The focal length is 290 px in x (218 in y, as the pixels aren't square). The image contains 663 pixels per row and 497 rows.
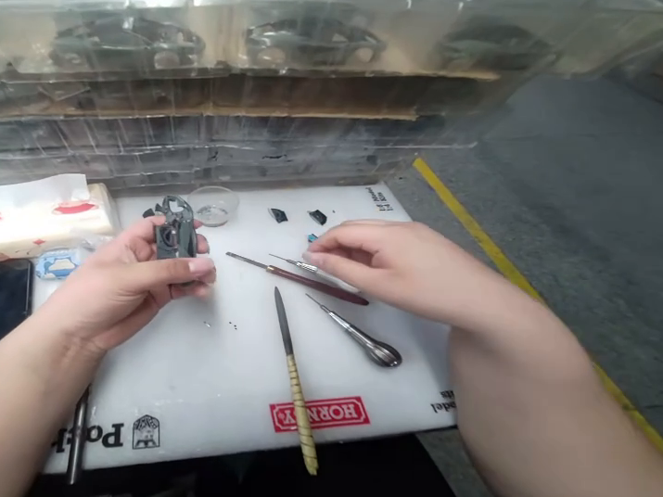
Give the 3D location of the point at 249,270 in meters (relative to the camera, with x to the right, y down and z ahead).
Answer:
(-0.093, 0.037, 0.348)

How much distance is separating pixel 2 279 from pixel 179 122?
30.2 centimetres

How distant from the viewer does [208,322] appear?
300 mm

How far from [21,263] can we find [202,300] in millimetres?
226

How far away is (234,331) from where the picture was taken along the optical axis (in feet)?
0.999

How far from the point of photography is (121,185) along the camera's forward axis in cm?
31.2

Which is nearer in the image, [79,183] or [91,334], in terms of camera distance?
[91,334]

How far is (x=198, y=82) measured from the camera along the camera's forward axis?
0.203 m

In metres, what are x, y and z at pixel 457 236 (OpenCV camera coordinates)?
(0.509, -0.073, 1.631)

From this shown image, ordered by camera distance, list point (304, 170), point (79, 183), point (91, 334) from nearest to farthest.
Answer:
point (91, 334) → point (79, 183) → point (304, 170)

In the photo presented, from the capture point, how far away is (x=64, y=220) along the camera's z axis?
0.235 m

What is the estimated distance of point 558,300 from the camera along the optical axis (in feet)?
5.674

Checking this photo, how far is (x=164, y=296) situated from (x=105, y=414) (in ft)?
0.500

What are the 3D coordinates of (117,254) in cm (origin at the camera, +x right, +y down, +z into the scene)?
(-15.8, 0.8, 18.6)

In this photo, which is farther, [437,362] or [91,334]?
[437,362]

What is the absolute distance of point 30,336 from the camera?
0.464 feet

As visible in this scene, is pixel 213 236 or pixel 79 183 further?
pixel 213 236

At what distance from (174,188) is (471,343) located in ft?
1.271

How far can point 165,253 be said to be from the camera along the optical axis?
0.743 feet

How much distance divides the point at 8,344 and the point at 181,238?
0.156 meters

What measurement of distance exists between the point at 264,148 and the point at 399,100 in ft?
0.409

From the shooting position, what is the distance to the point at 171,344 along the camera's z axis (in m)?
0.273

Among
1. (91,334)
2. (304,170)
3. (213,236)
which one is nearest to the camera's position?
(91,334)
